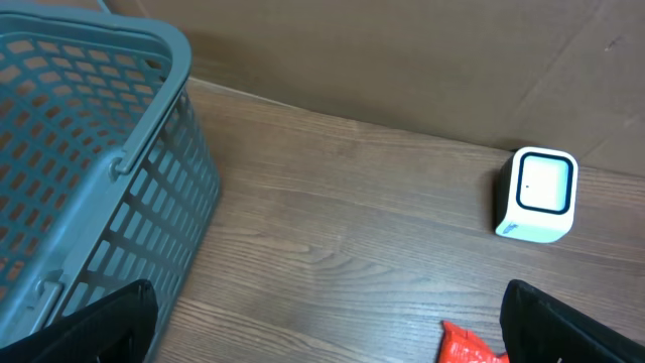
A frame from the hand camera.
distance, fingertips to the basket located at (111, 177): 24.9 cm.
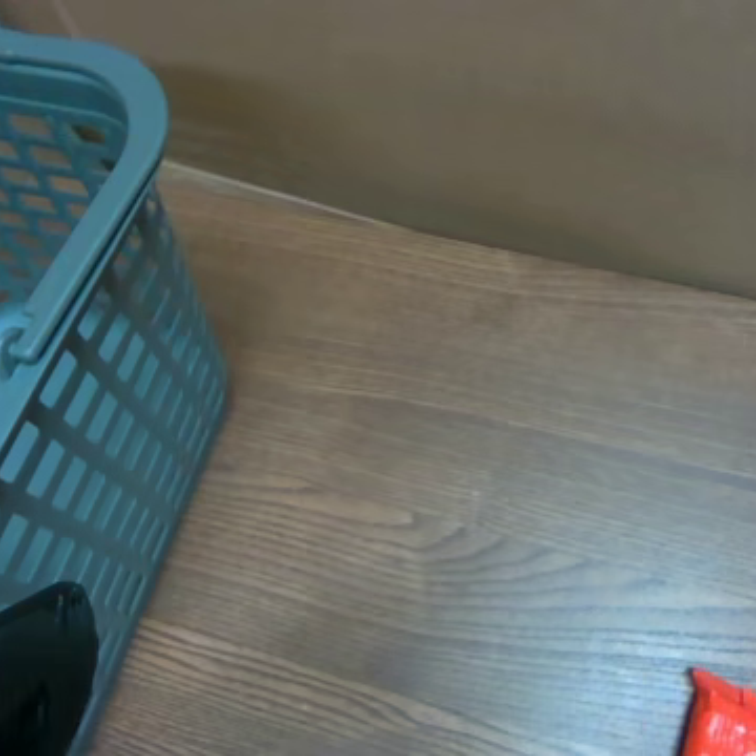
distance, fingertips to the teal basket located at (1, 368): 26.4 cm.
